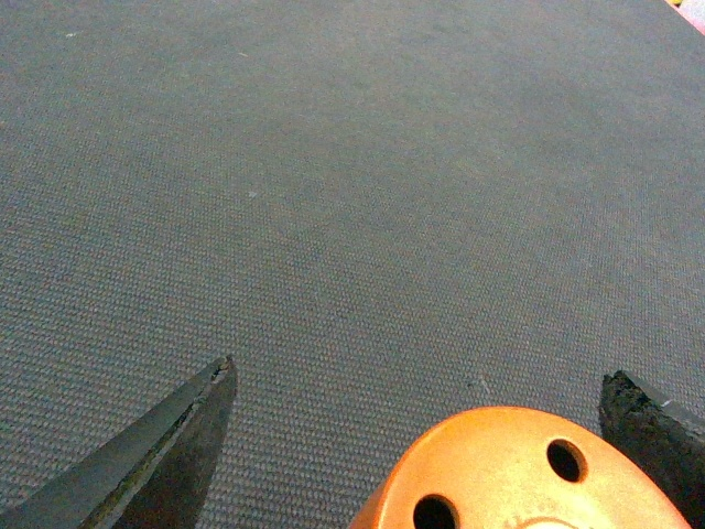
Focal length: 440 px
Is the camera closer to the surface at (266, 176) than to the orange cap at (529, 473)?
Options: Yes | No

No

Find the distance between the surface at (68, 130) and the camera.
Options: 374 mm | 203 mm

203 mm

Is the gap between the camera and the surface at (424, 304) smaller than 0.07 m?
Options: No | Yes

No

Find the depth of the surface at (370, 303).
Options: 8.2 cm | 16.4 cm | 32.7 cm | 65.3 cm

16.4 cm

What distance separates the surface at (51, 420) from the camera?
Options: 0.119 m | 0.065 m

0.119 m

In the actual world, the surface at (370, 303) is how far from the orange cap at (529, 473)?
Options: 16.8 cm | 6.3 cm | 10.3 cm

10.3 cm

